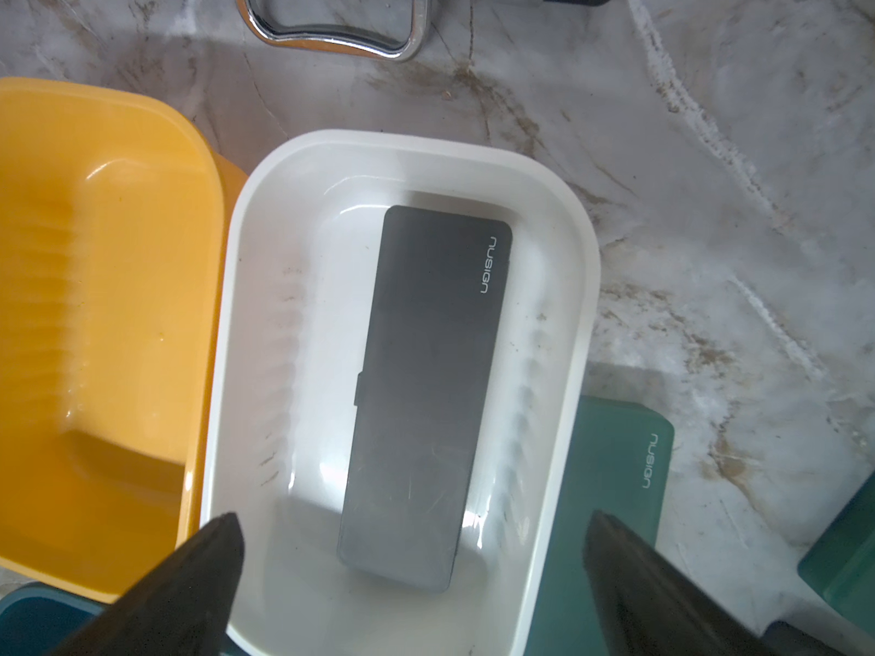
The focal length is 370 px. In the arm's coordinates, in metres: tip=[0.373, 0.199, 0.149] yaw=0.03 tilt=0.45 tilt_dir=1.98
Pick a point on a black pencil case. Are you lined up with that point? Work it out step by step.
Black pencil case: pixel (420, 385)
Spot straight below the gripper: (451, 416)
Offset right in the image ≈ -0.017 m
Offset up in the image ≈ 0.016 m
Image right, in the arm's axes = (cos(yaw), sin(yaw)) = (cos(0.03), sin(0.03)) = (1.000, 0.030)
Image up, in the arm's axes = (-sin(yaw), cos(yaw)) = (-0.030, 1.000)
Move = offset right × image right + offset up × image up = -0.017 × (1.000, 0.030) + 0.016 × (-0.030, 1.000) = (-0.017, 0.015) m
New position = tip + move = (0.373, 0.199) + (-0.017, 0.015) = (0.356, 0.214) m
Length of the move = √((-0.017)² + 0.015²) = 0.023 m
Lined up (within 0.02 m)? 0.023 ≥ 0.02, so no
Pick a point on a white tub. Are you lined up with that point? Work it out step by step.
White tub: pixel (579, 226)
Spot straight below the gripper: (451, 416)
Offset right in the image ≈ 0.054 m
Offset up in the image ≈ 0.084 m
Image right, in the arm's axes = (cos(yaw), sin(yaw)) = (cos(0.03), sin(0.03)) = (1.000, 0.030)
Image up, in the arm's axes = (-sin(yaw), cos(yaw)) = (-0.030, 1.000)
Move = offset right × image right + offset up × image up = 0.054 × (1.000, 0.030) + 0.084 × (-0.030, 1.000) = (0.051, 0.086) m
New position = tip + move = (0.373, 0.199) + (0.051, 0.086) = (0.424, 0.285) m
Length of the move = √(0.051² + 0.086²) = 0.100 m
Lined up (within 0.02 m)? 0.100 ≥ 0.02, so no
